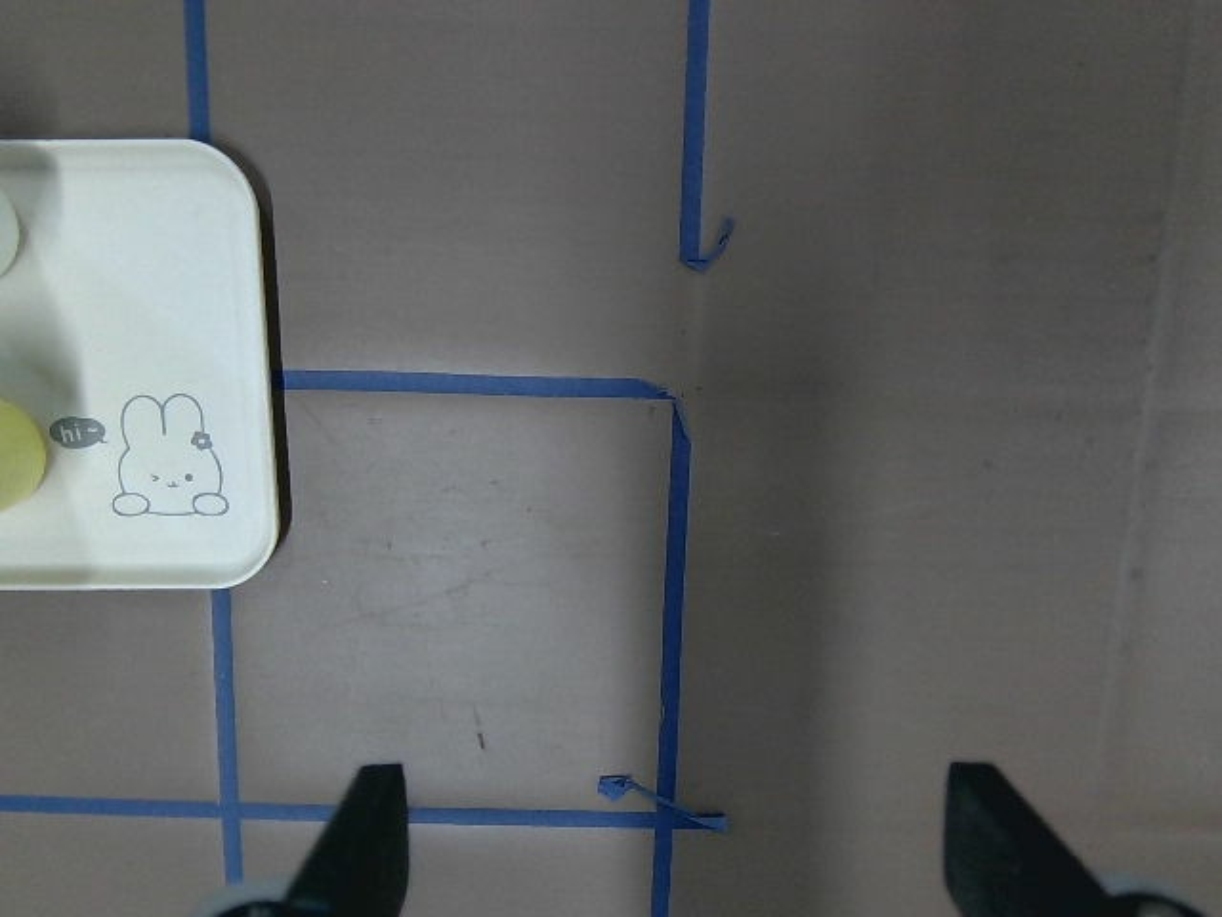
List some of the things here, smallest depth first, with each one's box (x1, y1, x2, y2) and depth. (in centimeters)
blue tape: [183, 0, 212, 143]; 42.2 cm
white round object: [0, 191, 21, 275]; 42.4 cm
yellow round object: [0, 399, 48, 510]; 43.2 cm
blue tape: [680, 0, 735, 271]; 43.9 cm
white tray: [0, 139, 277, 588]; 44.2 cm
blue tape: [279, 369, 674, 401]; 45.1 cm
blue tape: [651, 403, 691, 917]; 46.0 cm
blue tape: [212, 590, 242, 885]; 47.8 cm
blue tape: [0, 795, 220, 820]; 49.0 cm
blue tape: [598, 774, 729, 833]; 49.1 cm
blue tape: [241, 802, 655, 829]; 49.2 cm

